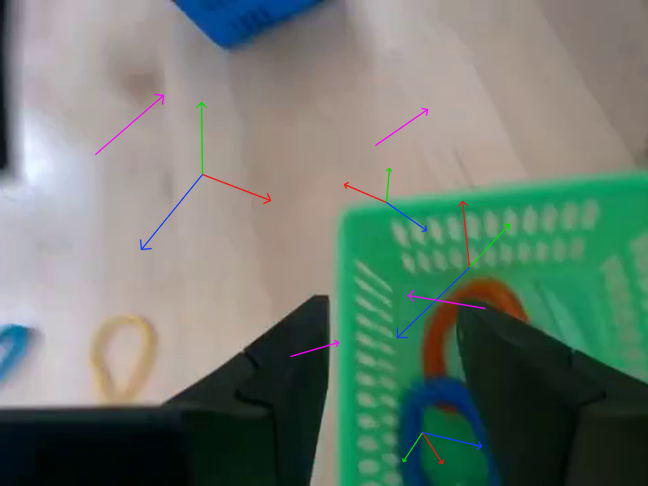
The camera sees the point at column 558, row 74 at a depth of 0.221 m.
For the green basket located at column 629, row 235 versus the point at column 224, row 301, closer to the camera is the green basket located at column 629, row 235.
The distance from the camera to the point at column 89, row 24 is 0.351 m.
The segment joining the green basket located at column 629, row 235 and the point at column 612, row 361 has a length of 0.051 m.
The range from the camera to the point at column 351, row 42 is 0.269 m.
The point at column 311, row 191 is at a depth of 0.240 m.
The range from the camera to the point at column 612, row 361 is 0.164 m.
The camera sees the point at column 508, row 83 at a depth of 0.228 m.
